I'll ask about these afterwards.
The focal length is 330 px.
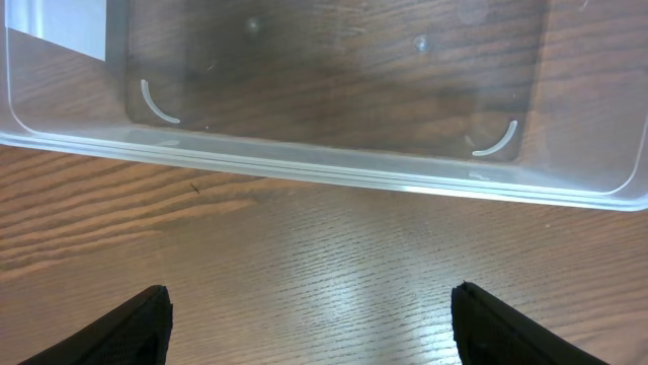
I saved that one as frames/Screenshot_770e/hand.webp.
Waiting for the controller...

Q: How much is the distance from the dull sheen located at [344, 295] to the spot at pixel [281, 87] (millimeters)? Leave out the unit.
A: 164
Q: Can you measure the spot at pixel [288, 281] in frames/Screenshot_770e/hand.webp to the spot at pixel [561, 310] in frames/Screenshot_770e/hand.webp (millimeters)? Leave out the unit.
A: 218
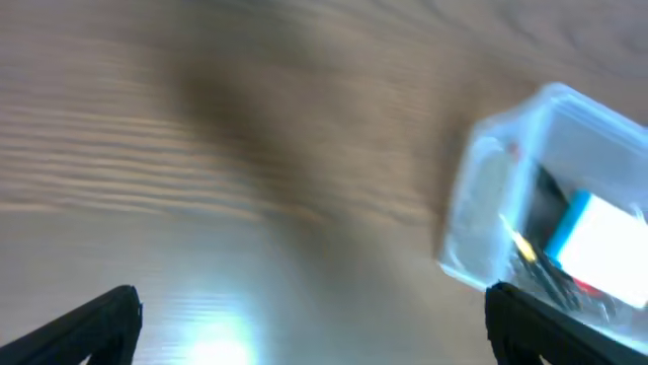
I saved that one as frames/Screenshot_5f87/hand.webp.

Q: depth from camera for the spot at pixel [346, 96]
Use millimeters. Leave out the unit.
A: 327
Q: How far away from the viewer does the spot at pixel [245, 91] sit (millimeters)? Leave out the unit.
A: 301
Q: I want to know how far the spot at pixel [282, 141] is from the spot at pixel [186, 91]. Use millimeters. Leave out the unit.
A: 94
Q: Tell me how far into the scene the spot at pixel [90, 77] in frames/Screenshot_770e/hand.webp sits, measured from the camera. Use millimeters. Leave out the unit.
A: 236
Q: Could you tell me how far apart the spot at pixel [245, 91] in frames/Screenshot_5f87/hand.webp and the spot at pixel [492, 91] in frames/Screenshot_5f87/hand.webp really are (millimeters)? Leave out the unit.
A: 276
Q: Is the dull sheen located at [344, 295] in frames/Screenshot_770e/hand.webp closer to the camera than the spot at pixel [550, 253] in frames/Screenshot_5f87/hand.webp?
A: yes
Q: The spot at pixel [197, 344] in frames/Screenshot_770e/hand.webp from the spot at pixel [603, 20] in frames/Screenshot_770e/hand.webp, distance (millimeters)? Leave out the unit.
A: 390
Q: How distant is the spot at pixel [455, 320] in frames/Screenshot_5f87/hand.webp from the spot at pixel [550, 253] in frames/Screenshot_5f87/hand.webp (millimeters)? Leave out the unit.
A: 128
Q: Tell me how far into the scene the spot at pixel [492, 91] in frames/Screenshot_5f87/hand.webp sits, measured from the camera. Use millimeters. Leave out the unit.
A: 375
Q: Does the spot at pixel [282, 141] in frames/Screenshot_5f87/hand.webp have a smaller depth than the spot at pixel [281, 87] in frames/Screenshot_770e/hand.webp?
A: no
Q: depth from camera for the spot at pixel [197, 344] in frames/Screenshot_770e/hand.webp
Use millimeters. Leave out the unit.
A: 260
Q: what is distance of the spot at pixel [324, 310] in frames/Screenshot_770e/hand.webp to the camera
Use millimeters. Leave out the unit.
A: 257
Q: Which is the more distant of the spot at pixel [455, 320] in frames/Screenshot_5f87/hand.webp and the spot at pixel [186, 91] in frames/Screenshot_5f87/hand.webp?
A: spot at pixel [455, 320] in frames/Screenshot_5f87/hand.webp
